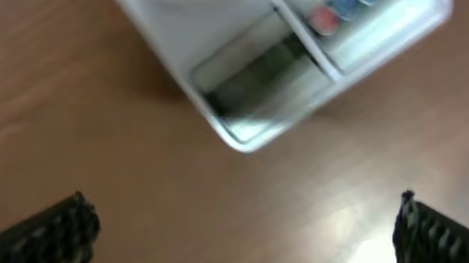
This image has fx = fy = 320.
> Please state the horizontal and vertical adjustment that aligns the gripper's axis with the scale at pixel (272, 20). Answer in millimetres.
15 millimetres right, then 34 millimetres up
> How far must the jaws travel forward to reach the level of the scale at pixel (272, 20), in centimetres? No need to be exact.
12 centimetres
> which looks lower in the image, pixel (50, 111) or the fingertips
the fingertips
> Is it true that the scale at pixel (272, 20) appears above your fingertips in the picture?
yes
